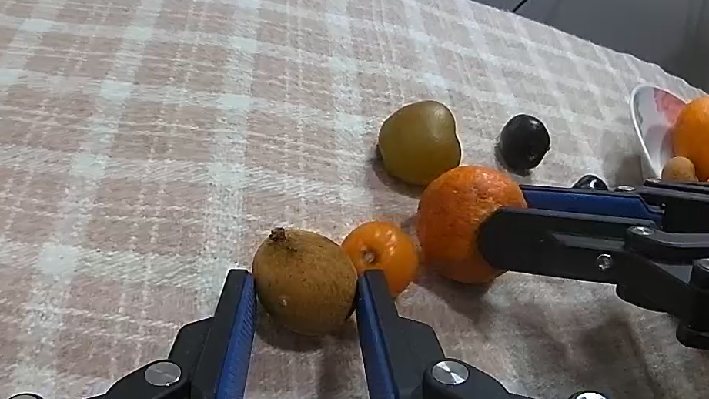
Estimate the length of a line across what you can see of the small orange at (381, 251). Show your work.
True span ≈ 2.3 cm
Edges: (356, 228), (413, 279)
Span in the image = sqrt((413 - 356)^2 + (279 - 228)^2) = 76 px
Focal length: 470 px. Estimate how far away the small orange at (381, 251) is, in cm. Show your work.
Depth = focal length * true span / span in the image = 470 * 2.3 / 76 = 14.2 cm
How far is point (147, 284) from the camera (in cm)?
12.7
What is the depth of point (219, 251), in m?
0.141
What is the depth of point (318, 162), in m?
0.179
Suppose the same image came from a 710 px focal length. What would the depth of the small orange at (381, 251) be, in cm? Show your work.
Depth = focal length * true span / span in the image = 710 * 2.3 / 76 = 21.5 cm
